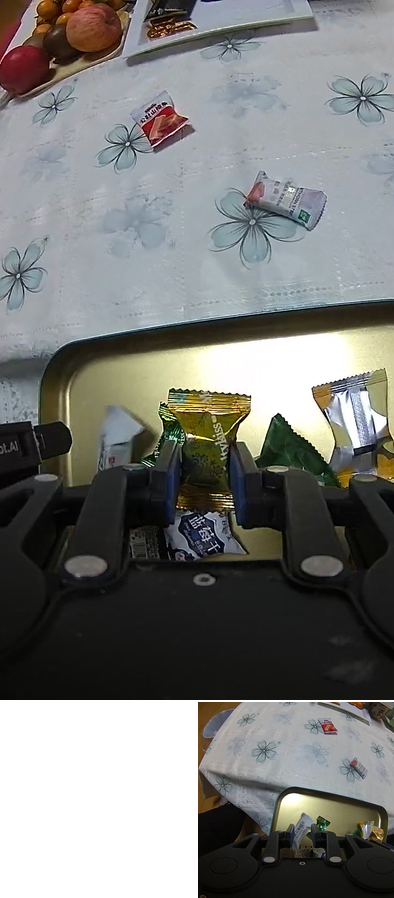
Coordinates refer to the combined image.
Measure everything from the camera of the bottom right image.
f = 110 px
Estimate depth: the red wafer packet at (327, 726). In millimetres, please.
About 301 mm from the camera.
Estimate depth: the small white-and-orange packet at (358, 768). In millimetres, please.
About 280 mm from the camera.
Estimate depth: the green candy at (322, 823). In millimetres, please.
About 249 mm from the camera.
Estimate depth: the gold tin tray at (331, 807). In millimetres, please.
About 266 mm from the camera.
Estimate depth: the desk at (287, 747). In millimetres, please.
About 291 mm from the camera.
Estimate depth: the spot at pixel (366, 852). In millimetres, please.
About 58 mm from the camera.
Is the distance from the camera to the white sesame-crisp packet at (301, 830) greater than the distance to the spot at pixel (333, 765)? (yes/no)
no
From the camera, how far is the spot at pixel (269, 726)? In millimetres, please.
Close to 301 mm.
